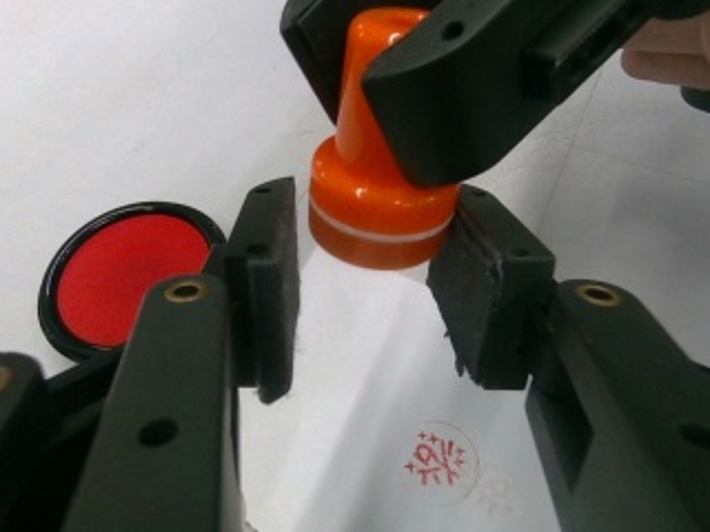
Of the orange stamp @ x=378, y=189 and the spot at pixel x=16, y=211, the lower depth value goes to the orange stamp @ x=378, y=189.
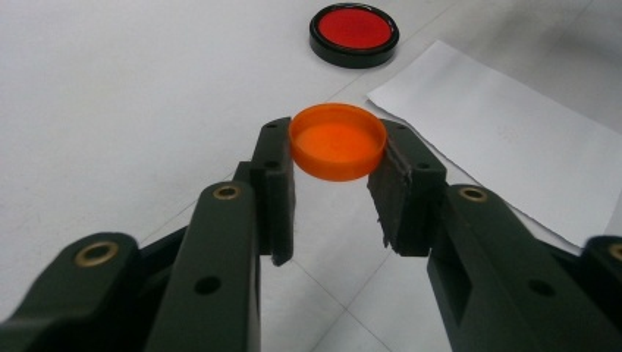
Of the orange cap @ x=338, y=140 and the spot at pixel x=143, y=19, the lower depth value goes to the orange cap @ x=338, y=140.
